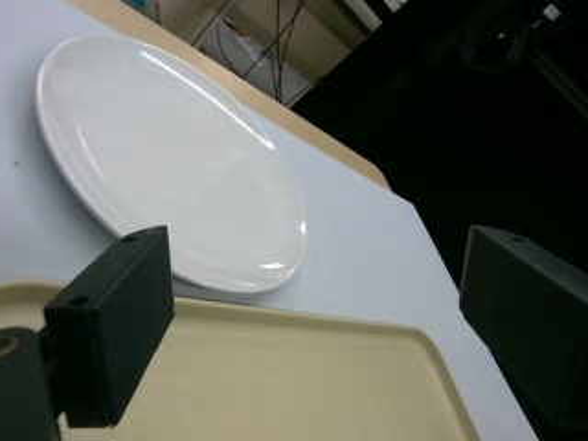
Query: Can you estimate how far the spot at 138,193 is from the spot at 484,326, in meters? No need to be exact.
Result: about 0.20 m
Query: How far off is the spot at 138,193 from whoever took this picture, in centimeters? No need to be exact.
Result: about 23 cm
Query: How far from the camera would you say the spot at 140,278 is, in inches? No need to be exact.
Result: about 3 in
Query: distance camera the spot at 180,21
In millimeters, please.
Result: about 1371 mm
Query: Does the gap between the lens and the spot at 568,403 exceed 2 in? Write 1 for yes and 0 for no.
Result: 1
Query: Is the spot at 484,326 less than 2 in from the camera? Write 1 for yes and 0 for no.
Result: 0
